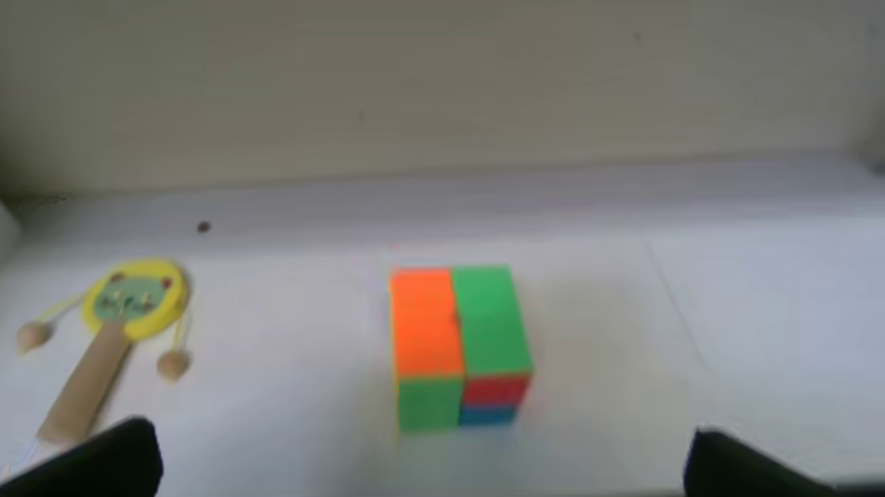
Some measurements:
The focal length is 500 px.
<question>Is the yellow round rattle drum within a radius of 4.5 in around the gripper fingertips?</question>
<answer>no</answer>
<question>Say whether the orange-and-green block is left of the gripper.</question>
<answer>no</answer>
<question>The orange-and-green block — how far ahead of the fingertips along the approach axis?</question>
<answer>3.0 in</answer>
